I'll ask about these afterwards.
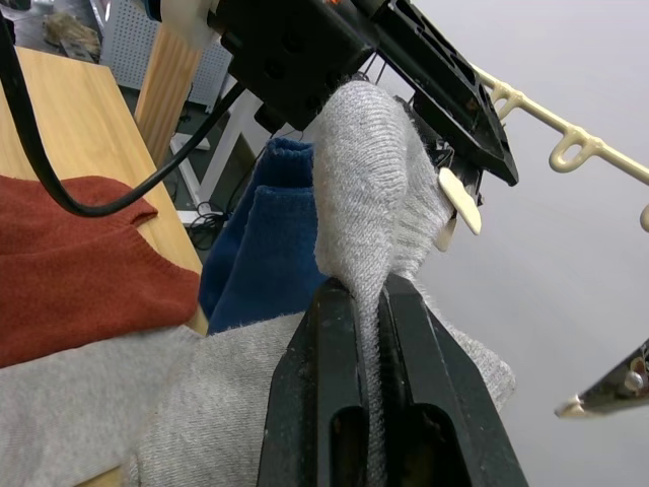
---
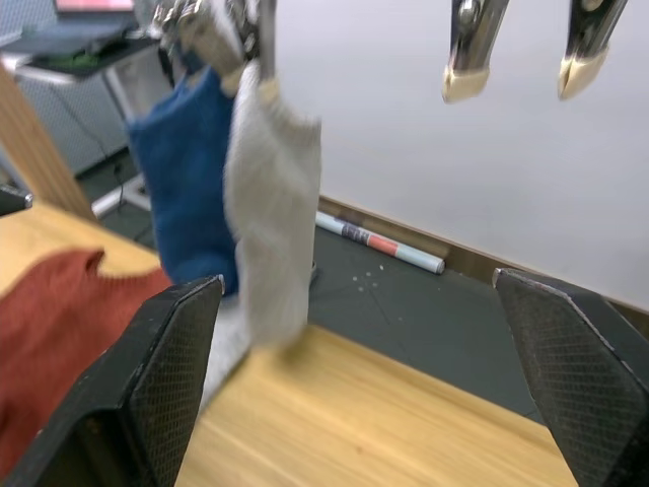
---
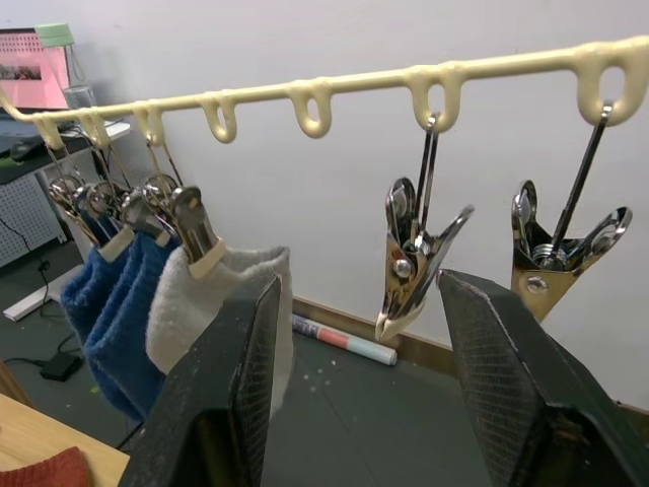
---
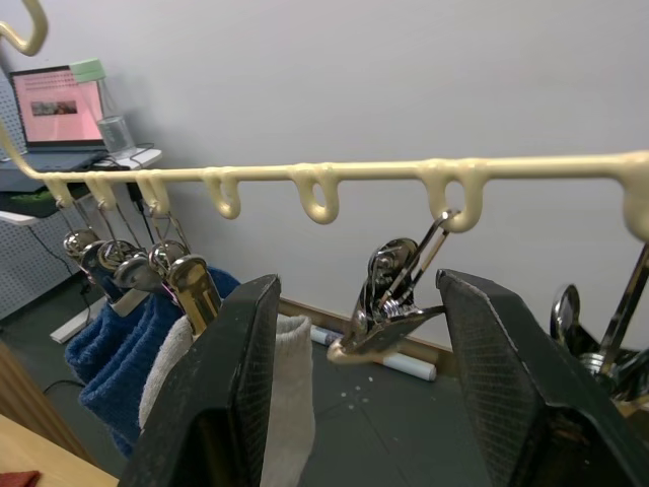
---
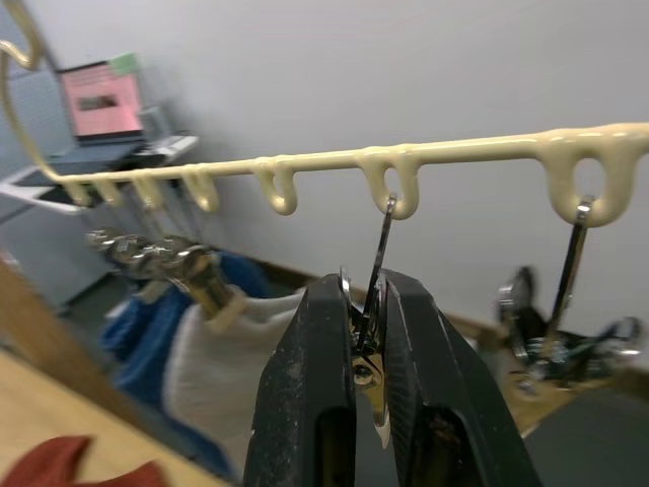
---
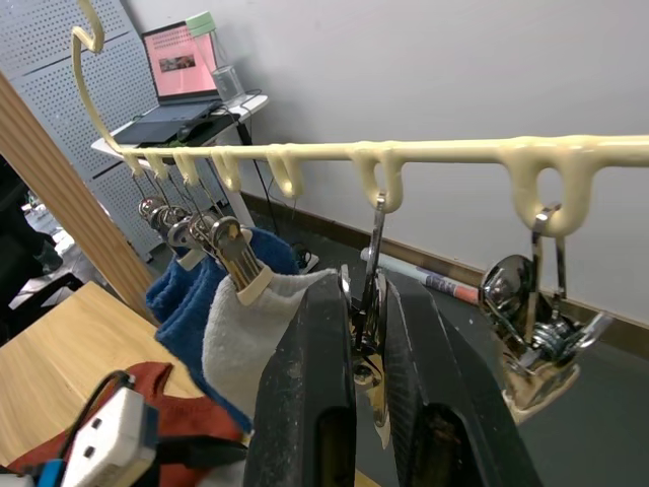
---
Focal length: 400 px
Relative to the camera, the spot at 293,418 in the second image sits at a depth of 26 cm.
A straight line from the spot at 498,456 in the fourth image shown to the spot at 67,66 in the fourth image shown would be 125 cm long.
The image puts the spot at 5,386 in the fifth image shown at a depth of 43 cm.
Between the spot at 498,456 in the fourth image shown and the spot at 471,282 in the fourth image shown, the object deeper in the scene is the spot at 471,282 in the fourth image shown.
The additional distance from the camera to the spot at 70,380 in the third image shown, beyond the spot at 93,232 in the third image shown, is 82 cm.
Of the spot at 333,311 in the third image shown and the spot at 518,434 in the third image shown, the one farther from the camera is the spot at 333,311 in the third image shown.
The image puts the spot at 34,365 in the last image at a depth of 47 cm.
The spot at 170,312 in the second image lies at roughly 7 cm from the camera.
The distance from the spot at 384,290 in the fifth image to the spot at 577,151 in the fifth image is 5 cm.
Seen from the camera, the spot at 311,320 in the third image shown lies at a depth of 124 cm.
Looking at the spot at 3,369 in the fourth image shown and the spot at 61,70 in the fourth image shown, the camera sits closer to the spot at 3,369 in the fourth image shown.
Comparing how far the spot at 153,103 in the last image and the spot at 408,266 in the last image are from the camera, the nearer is the spot at 408,266 in the last image.
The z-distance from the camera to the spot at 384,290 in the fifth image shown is 9 cm.
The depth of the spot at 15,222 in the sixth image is 107 cm.
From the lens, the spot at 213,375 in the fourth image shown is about 6 cm away.
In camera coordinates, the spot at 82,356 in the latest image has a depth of 47 cm.
